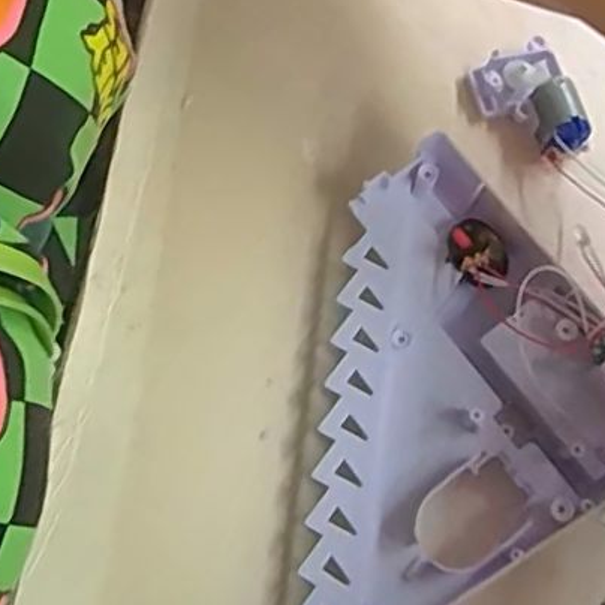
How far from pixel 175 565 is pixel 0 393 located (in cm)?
8.6

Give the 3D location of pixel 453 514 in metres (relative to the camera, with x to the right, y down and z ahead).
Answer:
(0.051, 0.071, 0.285)

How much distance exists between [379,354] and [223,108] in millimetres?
118

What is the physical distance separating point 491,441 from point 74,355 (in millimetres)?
145

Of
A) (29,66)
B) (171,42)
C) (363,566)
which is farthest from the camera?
(171,42)

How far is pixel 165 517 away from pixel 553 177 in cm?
19.4

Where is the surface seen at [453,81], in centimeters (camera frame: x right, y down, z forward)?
(6.2, -9.1, 33.7)

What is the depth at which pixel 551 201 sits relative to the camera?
33.0 cm

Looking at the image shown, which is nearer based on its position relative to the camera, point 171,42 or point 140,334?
point 140,334

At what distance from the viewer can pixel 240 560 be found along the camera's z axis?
0.279 m

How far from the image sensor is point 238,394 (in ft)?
0.960

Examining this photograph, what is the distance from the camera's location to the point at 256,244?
1.013ft

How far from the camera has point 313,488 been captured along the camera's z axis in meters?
0.285

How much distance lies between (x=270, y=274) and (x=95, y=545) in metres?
0.108

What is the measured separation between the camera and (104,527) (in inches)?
10.99

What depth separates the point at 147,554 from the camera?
27.8 cm

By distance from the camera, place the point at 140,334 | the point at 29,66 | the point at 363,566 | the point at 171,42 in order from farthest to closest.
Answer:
the point at 171,42 > the point at 140,334 > the point at 363,566 > the point at 29,66

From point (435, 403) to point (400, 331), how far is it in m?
0.027

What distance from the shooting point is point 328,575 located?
267 millimetres

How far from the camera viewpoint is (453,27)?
0.343 meters

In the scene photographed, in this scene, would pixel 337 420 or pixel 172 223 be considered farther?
pixel 172 223

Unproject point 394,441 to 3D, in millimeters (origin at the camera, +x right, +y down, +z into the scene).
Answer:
(31, 45, 279)

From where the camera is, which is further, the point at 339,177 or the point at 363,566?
the point at 339,177
